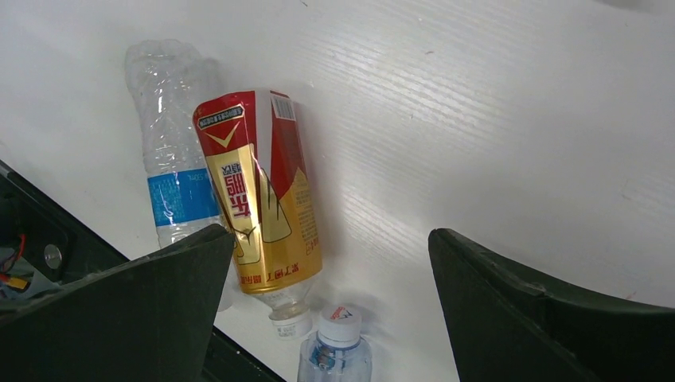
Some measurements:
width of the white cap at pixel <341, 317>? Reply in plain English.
Roughly 3.0 centimeters.
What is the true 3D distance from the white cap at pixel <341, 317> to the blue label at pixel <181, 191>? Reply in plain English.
Just about 15.2 centimeters.
